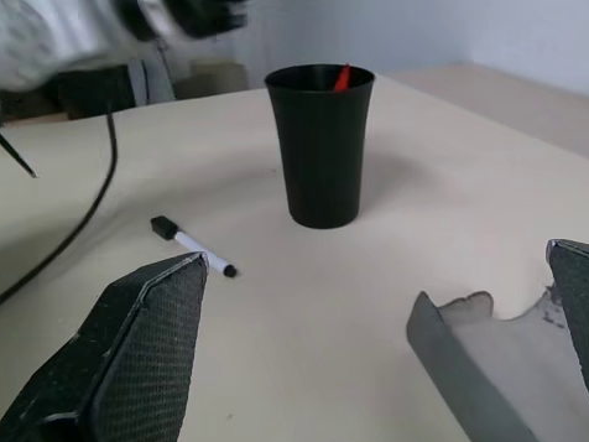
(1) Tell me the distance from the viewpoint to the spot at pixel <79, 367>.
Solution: 0.062 metres
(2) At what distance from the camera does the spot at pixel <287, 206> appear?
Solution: 0.443 metres
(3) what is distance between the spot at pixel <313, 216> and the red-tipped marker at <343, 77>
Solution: 0.112 metres
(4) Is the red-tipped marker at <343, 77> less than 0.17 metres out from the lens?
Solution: no
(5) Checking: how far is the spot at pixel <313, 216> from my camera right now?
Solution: 0.399 metres
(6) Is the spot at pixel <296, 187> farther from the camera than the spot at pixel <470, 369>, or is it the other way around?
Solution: the spot at pixel <296, 187>
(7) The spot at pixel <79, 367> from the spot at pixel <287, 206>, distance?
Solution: 0.382 metres
